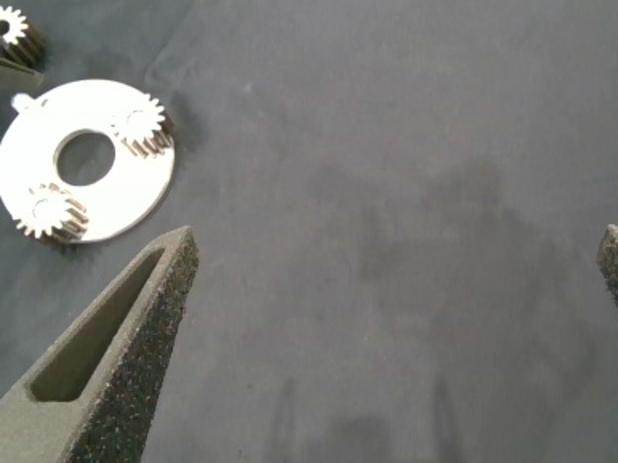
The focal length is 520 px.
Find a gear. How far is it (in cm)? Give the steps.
Pixel: (10, 39)
Endpoints: (3, 57), (20, 12)
Size in the image = sqrt((20 - 3)^2 + (57 - 12)^2) = 48 px
Actual size: about 4.0 cm
Distance from the camera = focal length * actual size / size in the image = 520 * 4.0 / 48 = 43.3 cm
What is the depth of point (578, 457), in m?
0.355
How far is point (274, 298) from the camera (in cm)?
38.6
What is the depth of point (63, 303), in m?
0.387
